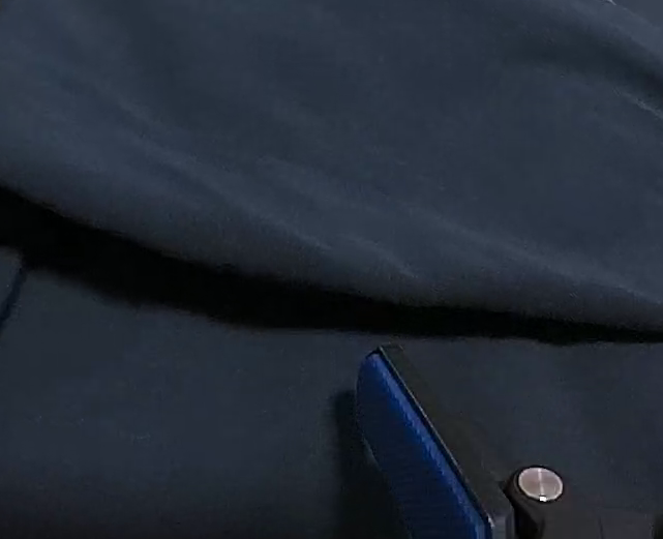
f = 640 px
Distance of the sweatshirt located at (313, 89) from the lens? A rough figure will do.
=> 18cm
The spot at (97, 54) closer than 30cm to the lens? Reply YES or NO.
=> YES
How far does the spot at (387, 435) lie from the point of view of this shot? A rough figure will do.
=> 11cm
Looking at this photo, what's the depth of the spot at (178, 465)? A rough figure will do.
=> 12cm
